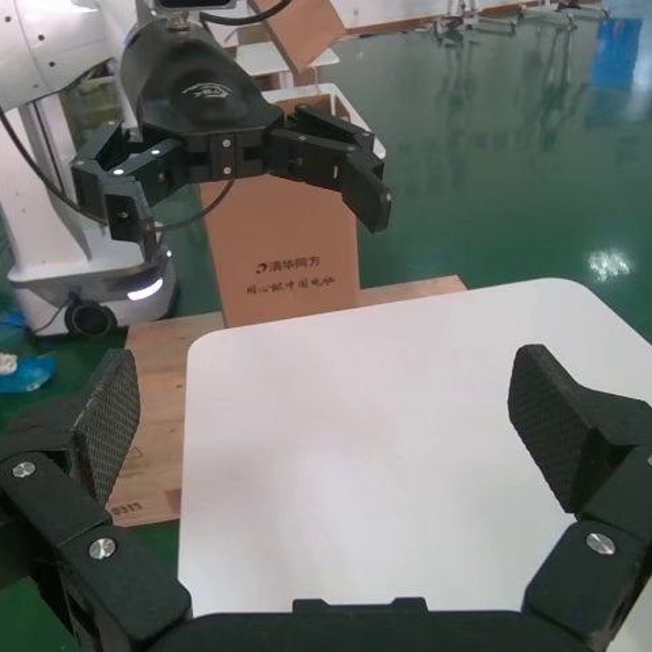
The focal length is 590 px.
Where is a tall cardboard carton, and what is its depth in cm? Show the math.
Pixel: (280, 245)
Edge pixels: (211, 257), (356, 234)
Apparent size = sqrt((356 - 211)^2 + (257 - 234)^2) = 147 px
True size ≈ 32.1 cm
Distance from the camera = focal length * true size / apparent size = 590 * 32.1 / 147 = 128.8 cm
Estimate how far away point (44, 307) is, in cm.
179.7
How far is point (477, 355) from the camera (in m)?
0.650
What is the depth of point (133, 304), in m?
1.814
